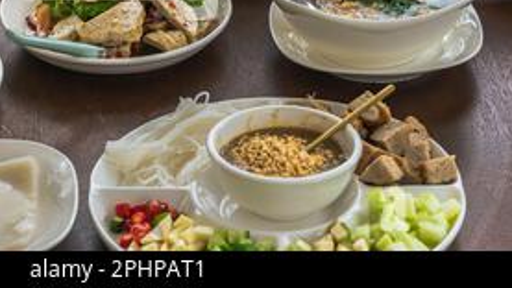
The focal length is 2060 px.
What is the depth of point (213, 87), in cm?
168.5
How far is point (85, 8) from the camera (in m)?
1.735
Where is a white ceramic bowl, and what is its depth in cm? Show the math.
Position in the image: (130, 65)
Edges: (2, 24), (215, 37)
Apparent size = √((215 - 2)² + (37 - 24)²) = 213 px
Physical size ≈ 18.3 cm
Depth = focal length × physical size / apparent size = 2060 × 18.3 / 213 = 177.0 cm
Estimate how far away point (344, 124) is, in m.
1.525
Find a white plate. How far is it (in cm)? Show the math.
Position in the image: (230, 213)
Edges: (89, 194), (463, 198)
Apparent size = √((463 - 89)² + (198 - 194)²) = 374 px
Physical size ≈ 27.4 cm
Depth = focal length × physical size / apparent size = 2060 × 27.4 / 374 = 150.9 cm
